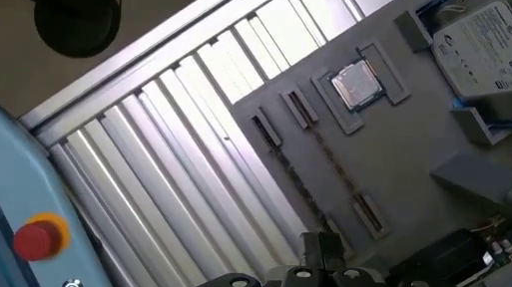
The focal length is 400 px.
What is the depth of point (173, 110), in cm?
34.6
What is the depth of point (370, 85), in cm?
32.9
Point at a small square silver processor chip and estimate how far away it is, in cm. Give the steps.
Pixel: (357, 86)
Edges: (345, 66), (368, 101)
Size in the image = sqrt((368 - 345)^2 + (101 - 66)^2) = 42 px
Real size: about 3.4 cm
Distance = focal length * real size / size in the image = 400 * 3.4 / 42 = 32.4 cm
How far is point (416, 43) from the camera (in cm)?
32.1
